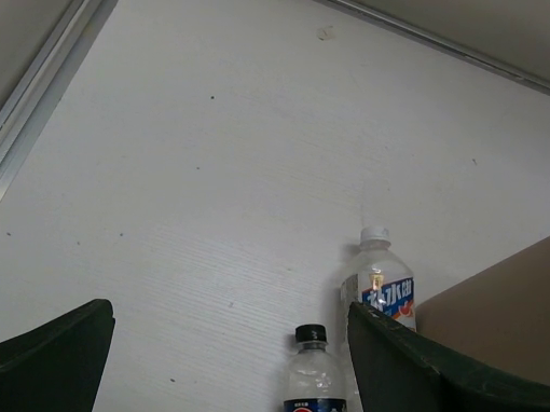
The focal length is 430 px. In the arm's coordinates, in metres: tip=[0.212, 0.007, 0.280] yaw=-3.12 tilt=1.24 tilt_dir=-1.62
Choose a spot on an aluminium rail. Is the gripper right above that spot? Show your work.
Aluminium rail: pixel (3, 162)
Going straight down, the gripper lands at: (178, 376)
Offset right in the image ~ -0.202 m
Offset up in the image ~ 0.222 m
Image right, in the arm's axes = (cos(yaw), sin(yaw)) = (cos(-3.12), sin(-3.12)) = (-1.000, -0.022)
Image up, in the arm's axes = (-sin(yaw), cos(yaw)) = (0.022, -1.000)
Move = offset right * image right + offset up * image up = -0.202 * (-1.000, -0.022) + 0.222 * (0.022, -1.000) = (0.207, -0.218) m
Target = tip + move = (0.212, 0.007) + (0.207, -0.218) = (0.419, -0.211) m
Length of the move = sqrt(0.207**2 + (-0.218)**2) = 0.301 m
Lined up (within 0.02 m)? 0.301 >= 0.02, so no
